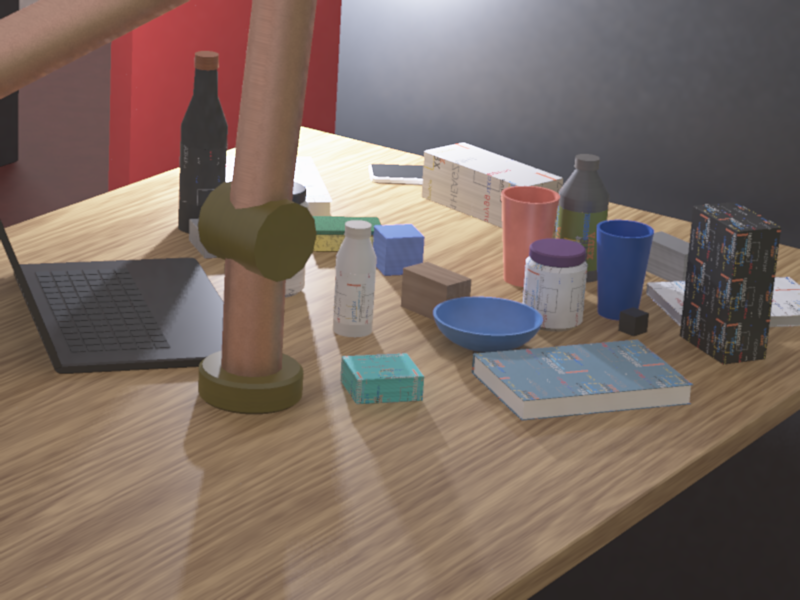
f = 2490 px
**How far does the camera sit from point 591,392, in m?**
2.69 metres

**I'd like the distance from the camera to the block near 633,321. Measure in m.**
2.92 metres

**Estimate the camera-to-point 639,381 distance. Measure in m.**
2.73 metres

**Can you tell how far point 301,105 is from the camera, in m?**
2.58 metres

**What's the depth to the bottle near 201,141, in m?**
3.14 metres

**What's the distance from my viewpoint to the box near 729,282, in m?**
2.83 metres

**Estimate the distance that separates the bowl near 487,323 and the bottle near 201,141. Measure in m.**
0.48 metres

